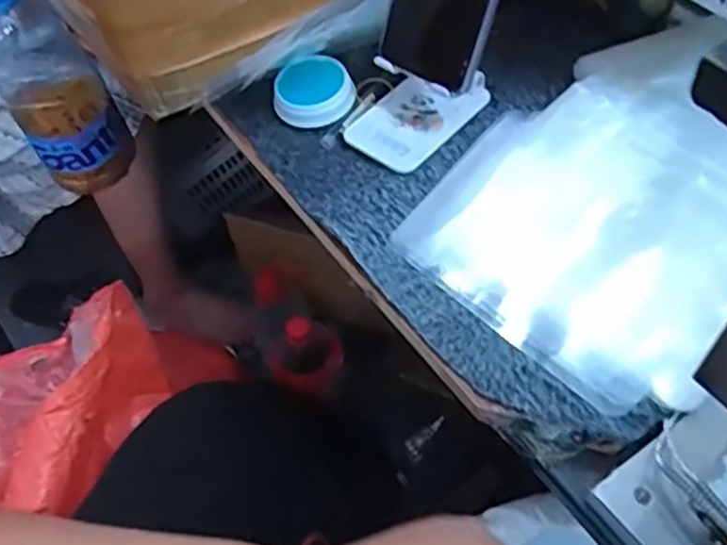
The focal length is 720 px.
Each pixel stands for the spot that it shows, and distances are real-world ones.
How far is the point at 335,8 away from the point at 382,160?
4.32 inches

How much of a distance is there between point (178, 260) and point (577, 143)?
0.938 metres

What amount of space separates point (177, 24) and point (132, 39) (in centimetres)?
3.4

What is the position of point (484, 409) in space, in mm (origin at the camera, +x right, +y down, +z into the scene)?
(70, 79, 417)

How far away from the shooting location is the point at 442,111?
543 millimetres

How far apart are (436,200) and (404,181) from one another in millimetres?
35

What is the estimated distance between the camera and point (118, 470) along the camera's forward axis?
61.0cm

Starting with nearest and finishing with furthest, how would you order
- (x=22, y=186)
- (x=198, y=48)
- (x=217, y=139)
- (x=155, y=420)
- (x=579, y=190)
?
1. (x=579, y=190)
2. (x=198, y=48)
3. (x=155, y=420)
4. (x=22, y=186)
5. (x=217, y=139)

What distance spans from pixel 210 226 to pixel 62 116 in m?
0.571

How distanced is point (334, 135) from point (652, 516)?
329 mm

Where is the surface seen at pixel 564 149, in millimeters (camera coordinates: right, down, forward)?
(136, -83, 489)

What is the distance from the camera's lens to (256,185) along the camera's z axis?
4.265 feet

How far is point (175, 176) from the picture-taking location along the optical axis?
47.02 inches

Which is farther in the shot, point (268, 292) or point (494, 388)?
point (268, 292)

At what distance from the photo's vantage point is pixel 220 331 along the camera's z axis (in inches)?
48.84

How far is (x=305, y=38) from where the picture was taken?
492 millimetres

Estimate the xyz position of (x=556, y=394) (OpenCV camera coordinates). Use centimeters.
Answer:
(10.9, 6.9, 40.9)

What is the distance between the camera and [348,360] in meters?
1.011

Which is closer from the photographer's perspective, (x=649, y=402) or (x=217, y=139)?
(x=649, y=402)

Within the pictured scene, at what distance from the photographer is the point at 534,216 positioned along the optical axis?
47.7 centimetres

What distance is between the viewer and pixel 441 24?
1.706 feet

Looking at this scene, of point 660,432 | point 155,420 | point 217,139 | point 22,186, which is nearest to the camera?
point 660,432

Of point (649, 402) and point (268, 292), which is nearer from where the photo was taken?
point (649, 402)
